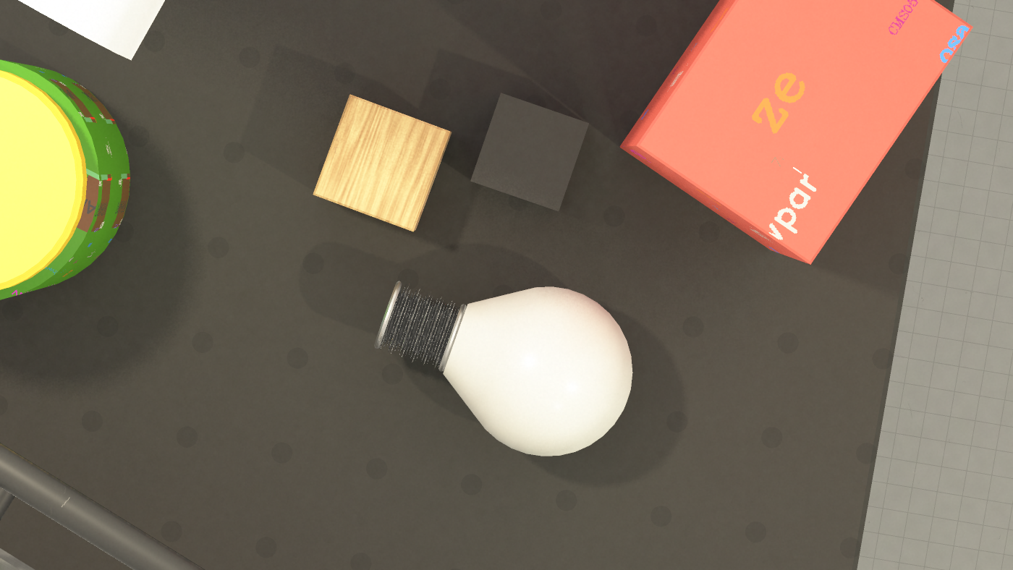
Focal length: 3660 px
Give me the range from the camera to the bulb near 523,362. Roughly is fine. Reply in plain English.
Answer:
The bulb near 523,362 is at a depth of 4 feet.
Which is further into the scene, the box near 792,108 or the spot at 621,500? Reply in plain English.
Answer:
Comparing how far the box near 792,108 and the spot at 621,500 are from the camera, the farther is the spot at 621,500.
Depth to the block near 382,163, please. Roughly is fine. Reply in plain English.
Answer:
Along the camera's viewing axis, the block near 382,163 is 4 feet out.
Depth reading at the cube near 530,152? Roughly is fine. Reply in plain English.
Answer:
From where the picture was taken, the cube near 530,152 is about 4 feet away.
